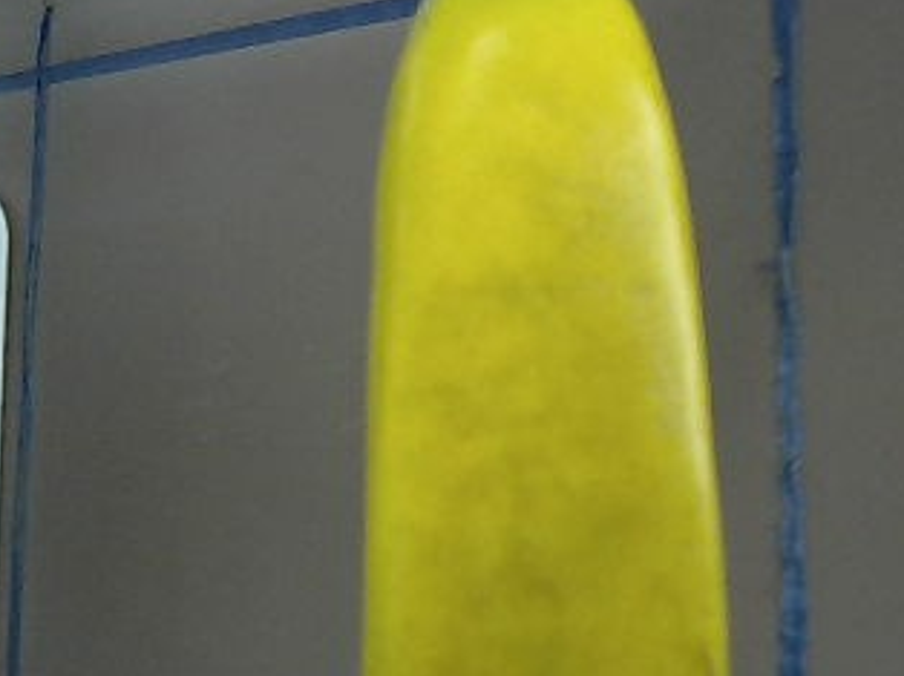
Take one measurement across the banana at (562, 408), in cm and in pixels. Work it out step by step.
True size ~ 3.2 cm
Opposite edges: (369, 408), (706, 408)
Size in pixels = 706 - 369 = 337 px
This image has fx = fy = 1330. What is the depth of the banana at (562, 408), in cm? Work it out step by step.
Depth = focal length * true size / size in pixels = 1330 * 3.2 / 337 = 12.6 cm
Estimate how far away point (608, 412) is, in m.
0.121
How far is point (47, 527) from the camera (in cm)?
64.9
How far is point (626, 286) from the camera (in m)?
0.124
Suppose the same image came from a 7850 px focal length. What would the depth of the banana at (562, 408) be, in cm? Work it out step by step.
Depth = focal length * true size / size in pixels = 7850 * 3.2 / 337 = 74.5 cm
